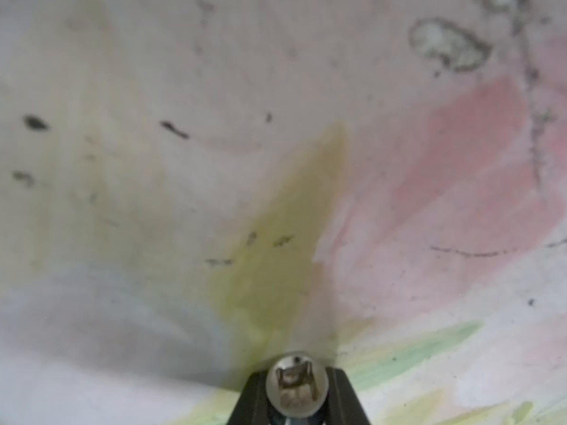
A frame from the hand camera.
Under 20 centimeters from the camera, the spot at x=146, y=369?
yes

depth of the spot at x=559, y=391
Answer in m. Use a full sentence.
The distance between the lens and the spot at x=559, y=391 is 0.139 meters.

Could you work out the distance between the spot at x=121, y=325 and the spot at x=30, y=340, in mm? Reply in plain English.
Straight-line distance, the spot at x=121, y=325 to the spot at x=30, y=340: 19 millimeters.

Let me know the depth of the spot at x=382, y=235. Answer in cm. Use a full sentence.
The spot at x=382, y=235 sits 7.0 centimeters from the camera.

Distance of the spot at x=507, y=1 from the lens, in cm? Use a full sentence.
From the viewpoint of this photo, the spot at x=507, y=1 is 4.7 centimeters away.

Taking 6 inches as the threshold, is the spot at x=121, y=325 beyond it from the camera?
no

